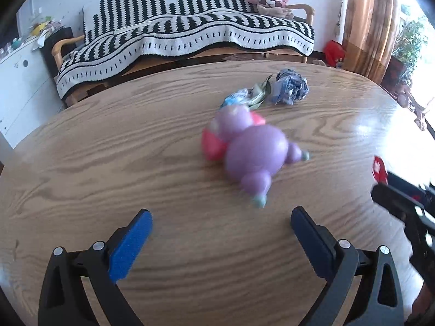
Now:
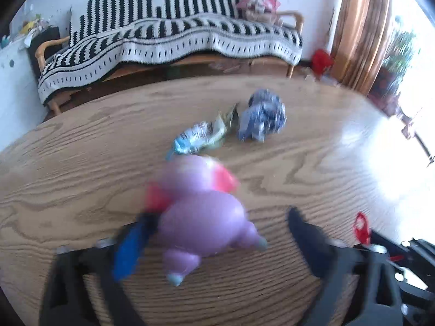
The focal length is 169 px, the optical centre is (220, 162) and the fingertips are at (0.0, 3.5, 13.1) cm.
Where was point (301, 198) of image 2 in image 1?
[326, 147]
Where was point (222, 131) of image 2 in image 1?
[260, 95]
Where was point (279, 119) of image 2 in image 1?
[303, 89]
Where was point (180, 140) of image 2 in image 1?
[229, 99]
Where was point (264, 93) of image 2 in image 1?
[288, 70]
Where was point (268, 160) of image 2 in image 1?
[297, 118]
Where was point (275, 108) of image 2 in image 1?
[299, 79]
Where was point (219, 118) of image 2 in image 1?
[256, 86]
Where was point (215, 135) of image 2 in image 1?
[255, 98]
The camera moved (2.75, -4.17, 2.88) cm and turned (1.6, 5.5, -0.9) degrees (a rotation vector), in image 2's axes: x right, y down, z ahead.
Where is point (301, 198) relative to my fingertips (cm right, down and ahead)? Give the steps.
Match in image 1: (326, 147)
Lens distortion: too large to triangulate
Depth ≈ 13.4 cm
Right of the camera ≈ 7.1 cm
Down from the camera ≈ 3.2 cm
From the fingertips = (right, down, depth) − fingertips = (7.1, 3.2, 13.4) − (0.0, 3.5, 13.1) = (7.1, -0.3, 0.3) cm
If I closed now, would that point be between the fingertips? no
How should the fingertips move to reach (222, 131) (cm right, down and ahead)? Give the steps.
Match in image 1: (260, 95)
Lens distortion: too large to triangulate
Depth ≈ 15.2 cm
Right of the camera = (x − centre x) × depth ÷ focal length = (222 − 220) × 15.2 ÷ 169 = 0.2 cm
Down from the camera = (y − centre y) × depth ÷ focal length = (131 − 162) × 15.2 ÷ 169 = -2.8 cm
From the fingertips = (right, down, depth) − fingertips = (0.2, -2.8, 15.2) − (0.0, 3.5, 13.1) = (0.2, -6.3, 2.1) cm
If I closed now, would that point be between the fingertips? no
